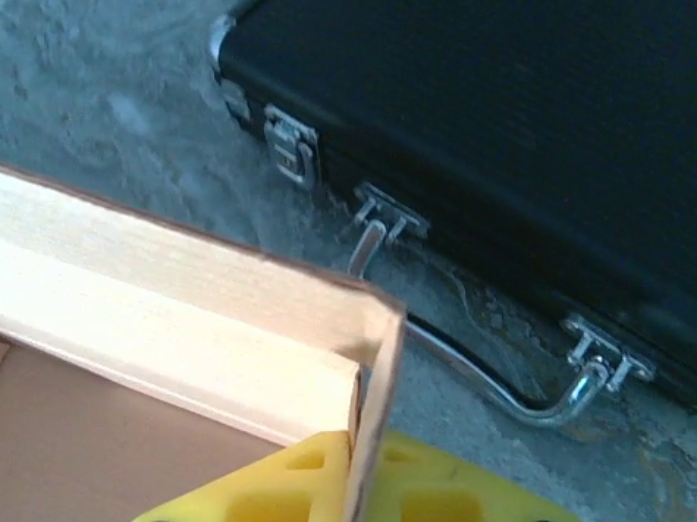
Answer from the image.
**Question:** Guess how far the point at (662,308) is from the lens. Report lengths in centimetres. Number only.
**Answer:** 17.8

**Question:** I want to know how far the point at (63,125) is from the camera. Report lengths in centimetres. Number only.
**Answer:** 29.0

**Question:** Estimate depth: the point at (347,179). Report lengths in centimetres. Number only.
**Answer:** 23.6

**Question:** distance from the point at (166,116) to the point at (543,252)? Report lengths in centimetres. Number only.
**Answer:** 19.9

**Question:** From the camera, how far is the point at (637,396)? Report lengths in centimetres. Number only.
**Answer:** 22.6

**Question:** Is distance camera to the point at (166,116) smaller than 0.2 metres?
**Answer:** No

